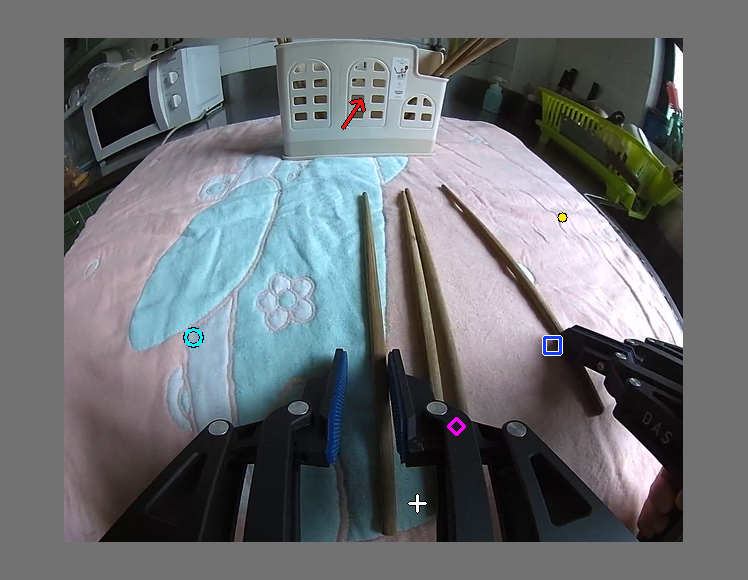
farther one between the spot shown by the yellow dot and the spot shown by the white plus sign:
spot shown by the yellow dot
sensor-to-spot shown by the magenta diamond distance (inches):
3
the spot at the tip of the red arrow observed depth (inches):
9
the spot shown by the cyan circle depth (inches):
5
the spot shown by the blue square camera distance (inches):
6
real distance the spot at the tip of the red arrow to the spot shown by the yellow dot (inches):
11
